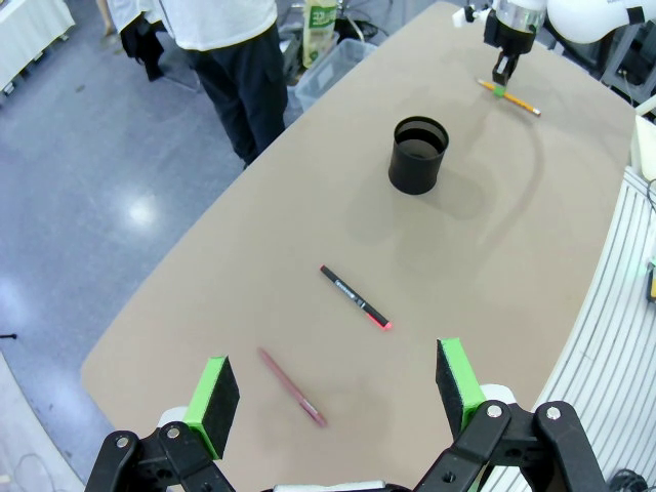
Determine whether the surface at column 544, row 357 is located at a distance greater than 800 mm from the camera. (yes/no)
Answer:
No.
How much distance separates the camera from the surface at column 533, row 327? [millimeters] Leave out the unit.
Answer:
501
whats closer to the camera the surface at column 368, row 178 or the thin reddish-brown pen @ column 291, row 385
Answer:
thin reddish-brown pen @ column 291, row 385
how far away is the surface at column 554, row 418 from the camera in this shot
[millimeters] Leave out the unit.
Answer:
87
Which is nearer to the camera, would you say: the surface at column 48, row 473 or the surface at column 160, row 326?
Answer:
surface at column 160, row 326
How far back from the lens is the surface at column 525, row 181? [millimeters] Leave out the unit.
Answer:
595
I need the actual distance from the thin reddish-brown pen @ column 291, row 385 to the surface at column 160, row 326, not the on-screen one. [millimeters] Leave out the unit.
Answer:
229
